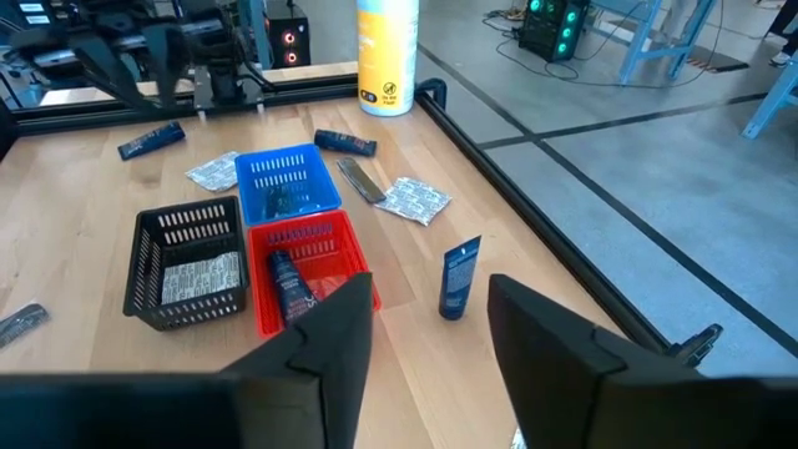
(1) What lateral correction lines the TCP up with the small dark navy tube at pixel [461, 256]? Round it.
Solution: 5 cm right
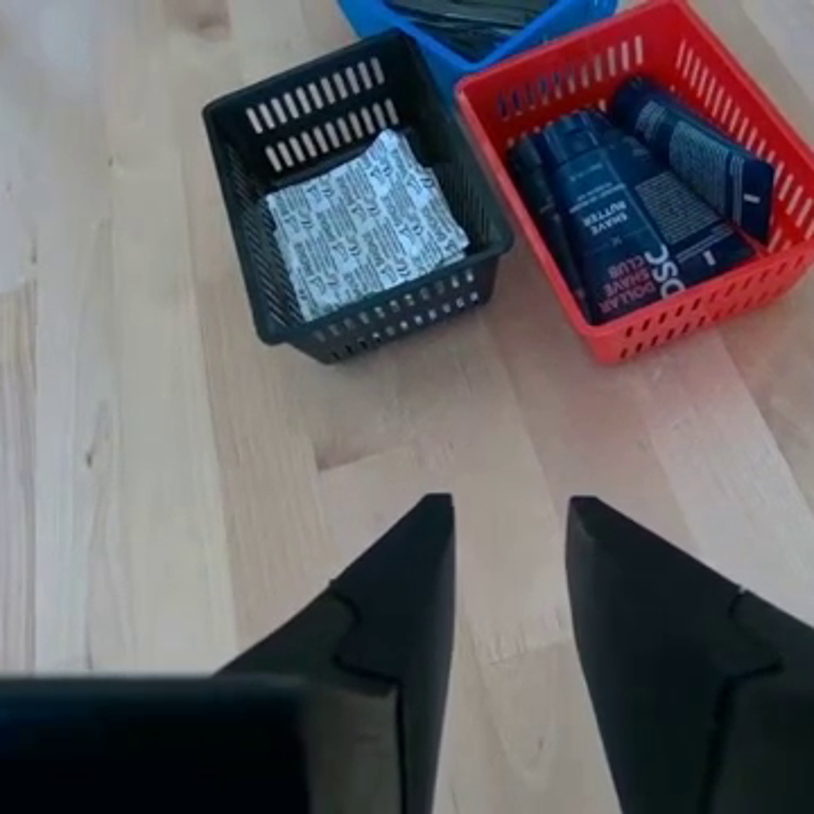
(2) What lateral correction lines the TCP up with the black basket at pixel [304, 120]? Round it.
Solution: 9 cm left
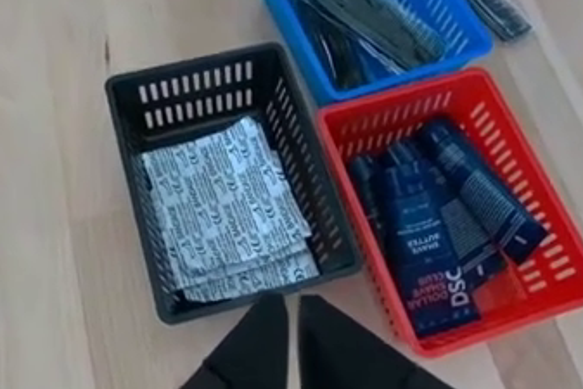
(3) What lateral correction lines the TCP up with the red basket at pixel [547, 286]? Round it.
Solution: 17 cm right
